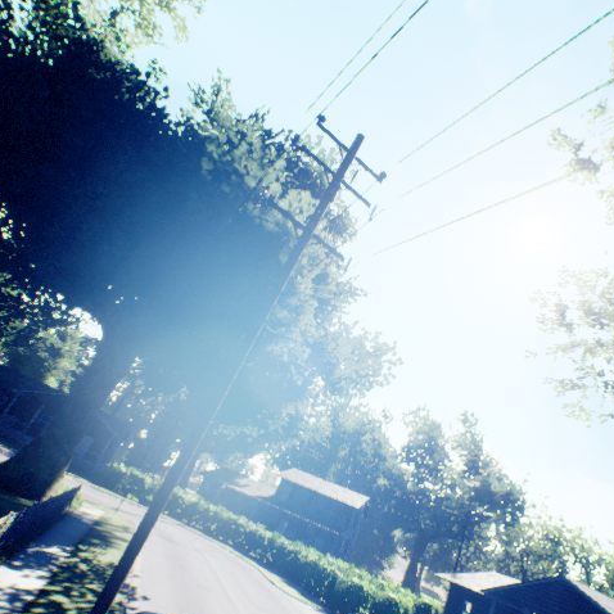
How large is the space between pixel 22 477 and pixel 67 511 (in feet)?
8.85

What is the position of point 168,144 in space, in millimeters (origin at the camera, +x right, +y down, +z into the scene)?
(-5439, -6403, 17745)

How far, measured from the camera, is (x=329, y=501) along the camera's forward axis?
53.5 meters

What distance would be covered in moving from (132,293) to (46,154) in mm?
6433

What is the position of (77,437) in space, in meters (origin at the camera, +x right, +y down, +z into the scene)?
(-11.70, 6.81, 21.64)

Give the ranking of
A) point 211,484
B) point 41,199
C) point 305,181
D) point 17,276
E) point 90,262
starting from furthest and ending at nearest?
point 211,484 → point 305,181 → point 17,276 → point 90,262 → point 41,199

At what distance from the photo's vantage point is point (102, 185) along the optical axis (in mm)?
16884

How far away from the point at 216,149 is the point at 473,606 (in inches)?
1442

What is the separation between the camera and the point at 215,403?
697cm

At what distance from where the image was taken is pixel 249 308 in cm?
2041

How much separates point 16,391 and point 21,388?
500cm

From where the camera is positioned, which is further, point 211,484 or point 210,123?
point 211,484

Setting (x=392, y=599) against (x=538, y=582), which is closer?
(x=538, y=582)

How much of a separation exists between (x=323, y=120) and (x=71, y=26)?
12.5 meters

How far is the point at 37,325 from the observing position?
19565mm

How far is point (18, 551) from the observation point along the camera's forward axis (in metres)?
11.7

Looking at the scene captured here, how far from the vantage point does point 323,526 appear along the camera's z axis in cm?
4319

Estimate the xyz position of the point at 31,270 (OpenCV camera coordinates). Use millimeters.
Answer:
(-11761, -1444, 19010)

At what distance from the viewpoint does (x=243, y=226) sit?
67.5 feet

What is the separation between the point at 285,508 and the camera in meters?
46.4

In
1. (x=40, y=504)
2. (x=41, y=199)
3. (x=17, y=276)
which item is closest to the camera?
(x=40, y=504)

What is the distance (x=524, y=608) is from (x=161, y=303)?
85.6 ft
